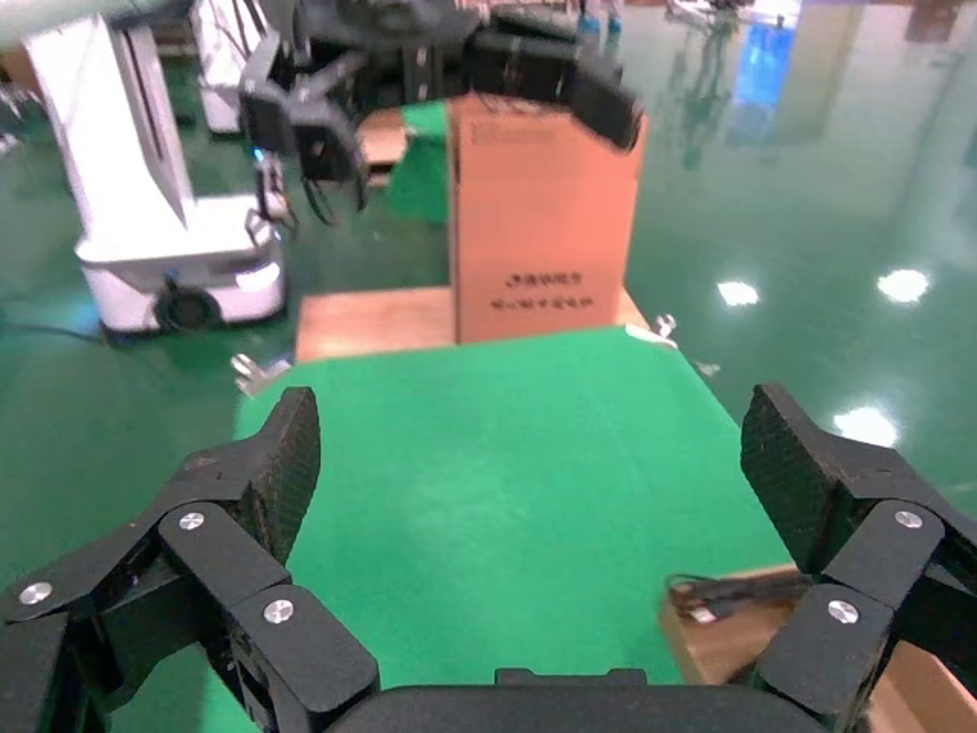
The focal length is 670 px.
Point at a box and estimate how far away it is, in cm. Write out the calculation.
Position in the image: (544, 179)
Edge pixels: (451, 217), (630, 237)
Size in the image = sqrt((630 - 451)**2 + (237 - 217)**2) = 180 px
Actual size ~ 38.8 cm
Distance from the camera = focal length * actual size / size in the image = 670 * 38.8 / 180 = 144.4 cm
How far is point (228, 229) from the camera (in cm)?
198.1
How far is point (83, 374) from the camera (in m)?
1.890
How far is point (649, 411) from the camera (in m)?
0.827
